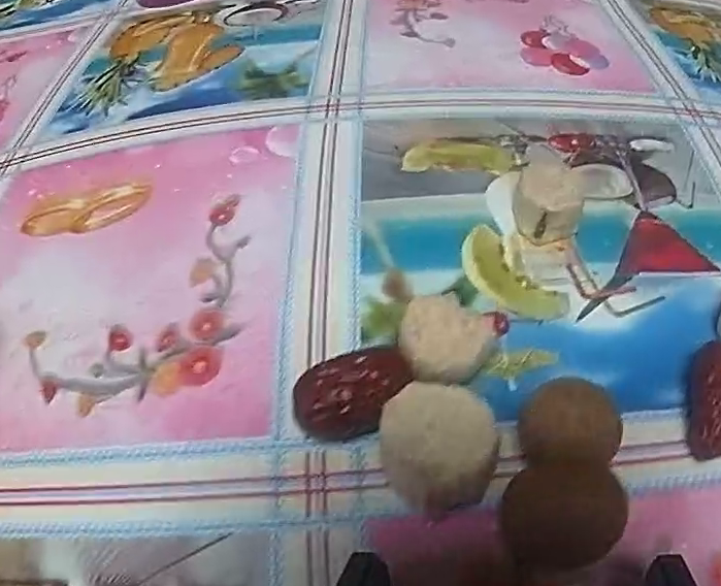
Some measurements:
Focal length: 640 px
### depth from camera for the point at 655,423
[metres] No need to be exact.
0.14

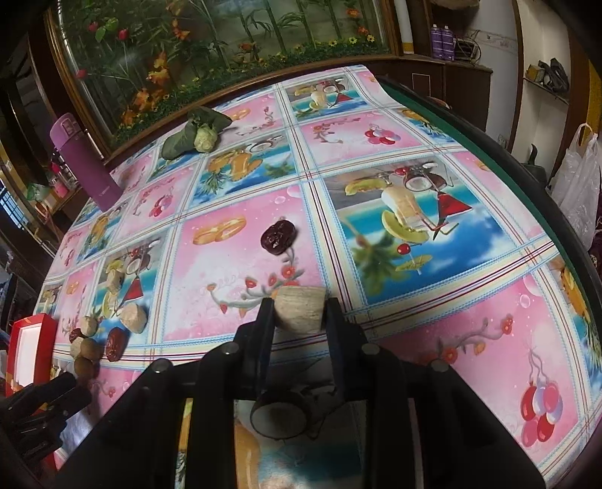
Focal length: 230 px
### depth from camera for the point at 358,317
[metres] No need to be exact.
0.12

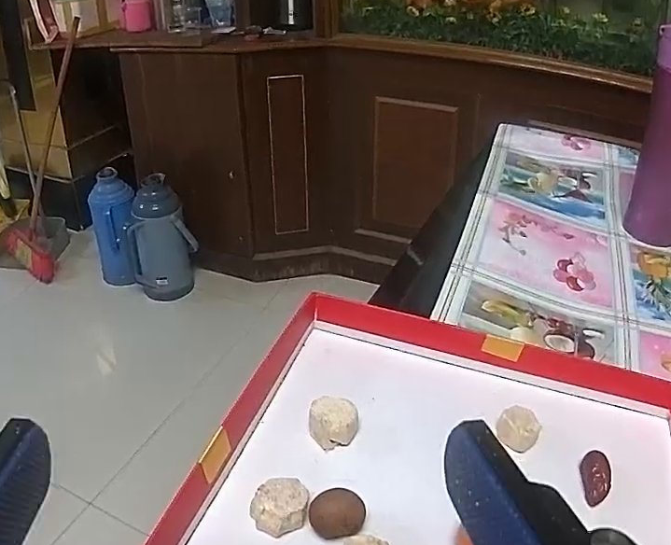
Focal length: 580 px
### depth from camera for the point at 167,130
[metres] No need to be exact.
1.61

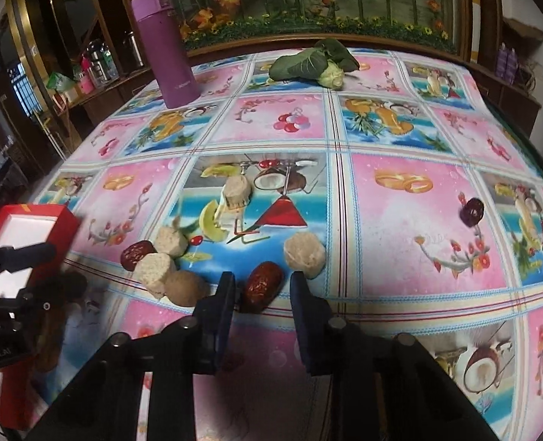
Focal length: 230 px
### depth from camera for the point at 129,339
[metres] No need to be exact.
0.06

